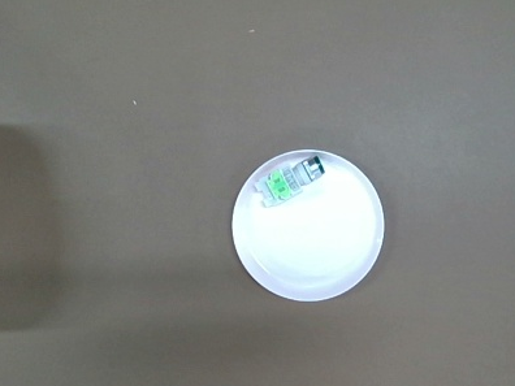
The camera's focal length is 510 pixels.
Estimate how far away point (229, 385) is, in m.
0.648
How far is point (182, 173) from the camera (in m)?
0.622
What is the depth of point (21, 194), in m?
0.622
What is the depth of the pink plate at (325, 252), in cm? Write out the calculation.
Physical size: about 18.5 cm
Edge pixels: (232, 226), (384, 226)
Apparent size = 384 - 232 = 152 px
Depth = focal length * physical size / apparent size = 510 * 18.5 / 152 = 62.1 cm
